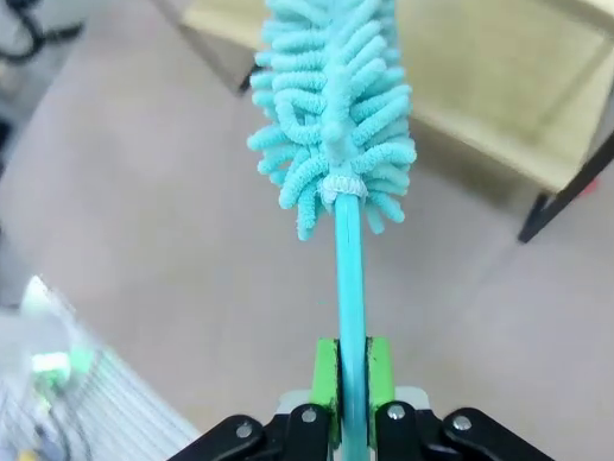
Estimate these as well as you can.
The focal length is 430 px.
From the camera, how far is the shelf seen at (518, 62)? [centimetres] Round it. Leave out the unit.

29

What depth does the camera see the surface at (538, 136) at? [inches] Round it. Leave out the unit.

11

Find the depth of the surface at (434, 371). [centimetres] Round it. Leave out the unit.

41

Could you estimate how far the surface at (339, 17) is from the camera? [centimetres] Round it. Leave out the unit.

16

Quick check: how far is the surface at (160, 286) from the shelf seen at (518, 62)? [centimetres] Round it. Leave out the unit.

49

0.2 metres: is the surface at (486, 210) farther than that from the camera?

Yes

